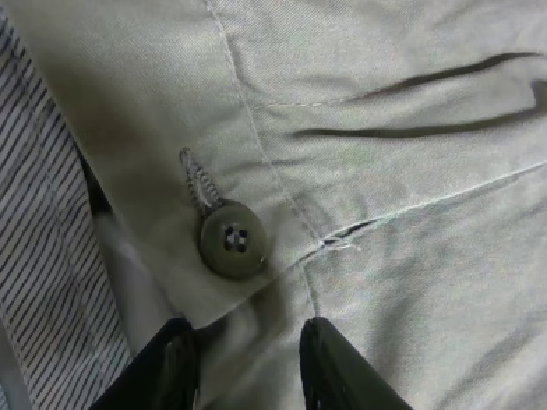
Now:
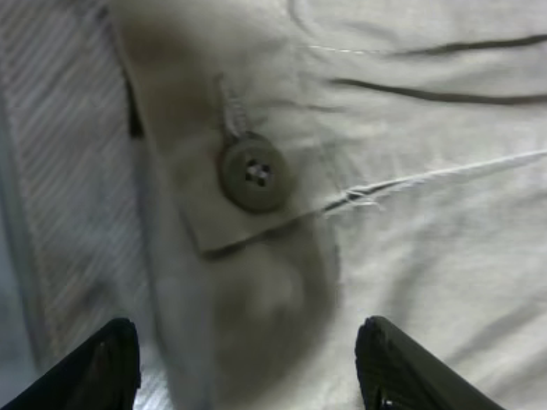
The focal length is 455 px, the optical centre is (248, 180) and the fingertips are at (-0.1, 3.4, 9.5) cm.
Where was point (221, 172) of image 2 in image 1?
[200, 247]
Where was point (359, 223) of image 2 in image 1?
[336, 267]
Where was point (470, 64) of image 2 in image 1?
[432, 96]
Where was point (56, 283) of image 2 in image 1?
[36, 369]
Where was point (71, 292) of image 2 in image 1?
[54, 374]
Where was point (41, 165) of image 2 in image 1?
[7, 258]
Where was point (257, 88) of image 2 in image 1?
[221, 156]
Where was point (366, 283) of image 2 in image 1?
[348, 324]
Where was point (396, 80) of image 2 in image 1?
[359, 123]
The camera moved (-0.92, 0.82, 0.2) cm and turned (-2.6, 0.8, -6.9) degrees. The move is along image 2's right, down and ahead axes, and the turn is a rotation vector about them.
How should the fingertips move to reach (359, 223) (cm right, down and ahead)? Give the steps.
Match in image 1: (336, 267)
Lens distortion: small
Without the rotation = (336, 267) rotated by (2.6, -0.8, 6.9) degrees = (319, 255)
Parallax in x = 319 - 359 = -40 px
Pixels from centre = 319 - 248 = 71 px
Depth = (focal length * move right - pixels from centre * move ahead) / parallax = (455 * (-0.92) - 71 * 0.2) / (-40) = (-418.6 - 14.2) / (-40) = -432.8 / (-40) = 10.8 cm
Right of the camera = (x - centre x) * depth / focal length = (359 - 248) * 10.8 / 455 = 2.6 cm
Down from the camera = (y - centre y) * depth / focal length = (223 - 180) * 10.8 / 455 = 1.0 cm
From the fingertips = (right, down, depth) - fingertips = (2.6, 1.0, 10.8) - (-0.1, 3.4, 9.5) = (2.7, -2.4, 1.3) cm
If I closed now, would that point be between the fingertips? no
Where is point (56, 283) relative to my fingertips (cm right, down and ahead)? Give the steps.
Match in image 1: (36, 369)
Lens distortion: small
Without the rotation = (36, 369) rotated by (2.6, -0.8, 6.9) degrees = (12, 320)
Parallax in x = 12 - 56 = -44 px
Pixels from centre = 12 - 248 = -236 px
Depth = (focal length * move right - pixels from centre * move ahead) / parallax = (455 * (-0.92) - (-236) * 0.2) / (-44) = (-418.6 - (-47.2)) / (-44) = -371.4 / (-44) = 8.4 cm
Right of the camera = (x - centre x) * depth / focal length = (56 - 248) * 8.4 / 455 = -3.5 cm
Down from the camera = (y - centre y) * depth / focal length = (283 - 180) * 8.4 / 455 = 1.9 cm
From the fingertips = (right, down, depth) - fingertips = (-3.5, 1.9, 8.4) - (-0.1, 3.4, 9.5) = (-3.4, -1.5, -1.1) cm
If I closed now, would that point be between the fingertips? maybe
